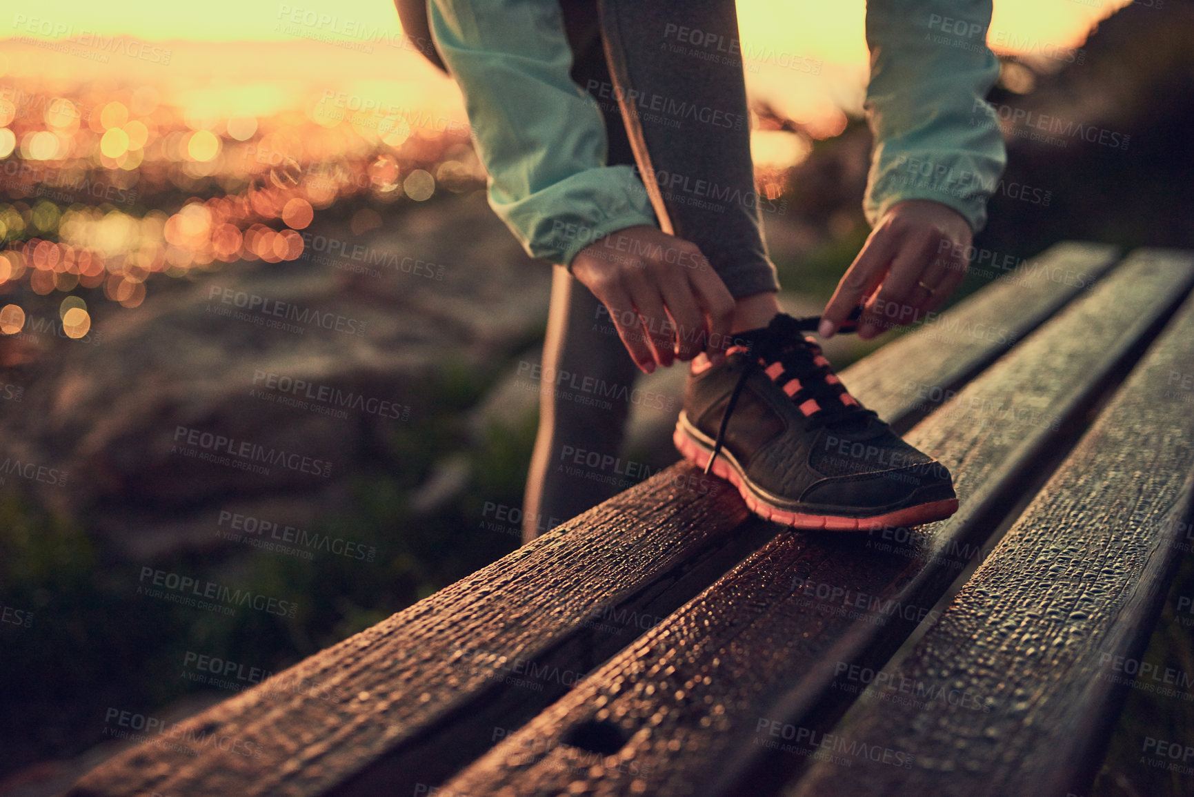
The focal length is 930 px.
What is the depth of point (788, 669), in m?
0.567
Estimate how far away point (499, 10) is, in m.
0.761
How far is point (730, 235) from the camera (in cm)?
79.9
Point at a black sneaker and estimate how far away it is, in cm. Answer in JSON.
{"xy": [803, 437], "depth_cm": 77.6}
